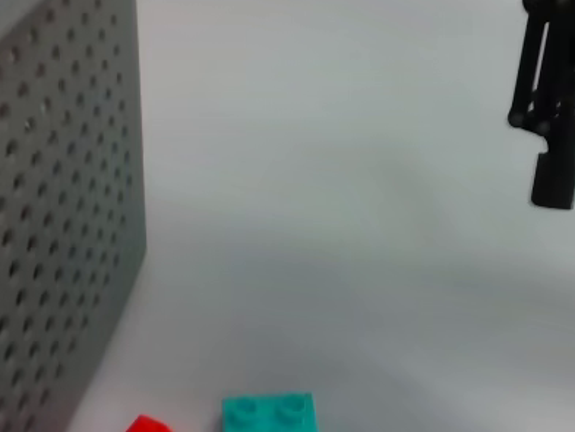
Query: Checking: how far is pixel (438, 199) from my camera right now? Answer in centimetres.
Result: 41.3
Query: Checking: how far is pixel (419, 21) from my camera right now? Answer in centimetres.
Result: 56.2
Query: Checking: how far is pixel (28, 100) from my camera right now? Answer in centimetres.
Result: 22.7
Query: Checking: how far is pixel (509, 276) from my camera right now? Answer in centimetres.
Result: 37.2
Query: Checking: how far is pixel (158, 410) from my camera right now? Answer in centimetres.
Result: 31.1
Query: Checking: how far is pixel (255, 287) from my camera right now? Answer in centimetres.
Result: 36.2
